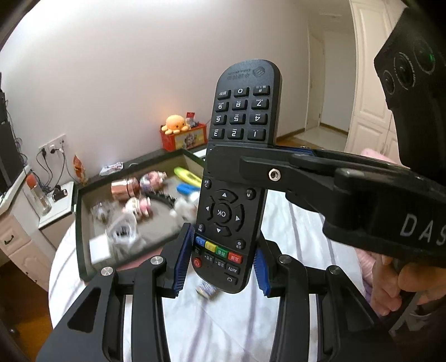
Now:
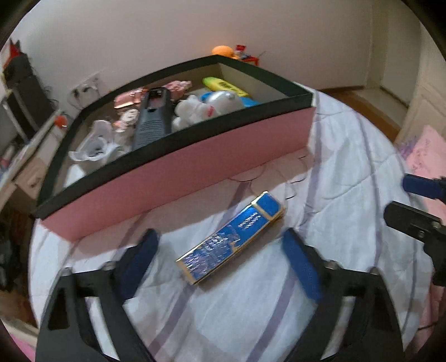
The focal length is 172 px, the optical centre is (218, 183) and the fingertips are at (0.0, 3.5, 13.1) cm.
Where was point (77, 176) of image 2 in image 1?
[101, 251]
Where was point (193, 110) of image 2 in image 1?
[185, 209]
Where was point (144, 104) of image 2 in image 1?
[135, 193]
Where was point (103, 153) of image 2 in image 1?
[127, 236]
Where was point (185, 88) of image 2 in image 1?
[163, 179]
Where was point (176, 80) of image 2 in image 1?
[154, 171]
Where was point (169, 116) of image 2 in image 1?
[163, 208]
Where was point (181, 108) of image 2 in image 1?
[177, 207]
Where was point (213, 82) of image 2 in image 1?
[183, 174]
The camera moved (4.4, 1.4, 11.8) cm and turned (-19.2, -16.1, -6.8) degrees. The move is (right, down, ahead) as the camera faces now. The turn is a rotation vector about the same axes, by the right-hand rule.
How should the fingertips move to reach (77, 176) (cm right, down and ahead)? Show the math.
In image 1: (101, 251)
Lens distortion: too large to triangulate
Depth: about 15.2 cm
Right of the camera: about -16.6 cm
Down from the camera: about -0.8 cm
Offset = (right, down, depth) - fingertips = (-16.6, -0.8, 15.2) - (0.0, 3.5, 13.1) = (-16.6, -4.3, 2.1) cm
Between the fingers? no
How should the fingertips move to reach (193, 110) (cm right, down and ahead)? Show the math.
In image 1: (185, 209)
Lens distortion: small
Corrected for the turn = (185, 209) rotated by (19.2, 16.1, 6.8) degrees = (235, 149)
Parallax in x = 235 - 193 = 42 px
Pixels from centre = 235 - 218 = 17 px
Depth = (focal length * move right - pixels from centre * move ahead) / parallax = (172 * 4.4 - 17 * 11.8) / 42 = (756.8 - 200.6) / 42 = 556.2 / 42 = 13.2 cm
Right of the camera: about -2.1 cm
Down from the camera: about -6.0 cm
Offset = (right, down, depth) - fingertips = (-2.1, -6.0, 13.2) - (0.0, 3.5, 13.1) = (-2.1, -9.5, 0.1) cm
Between the fingers? no
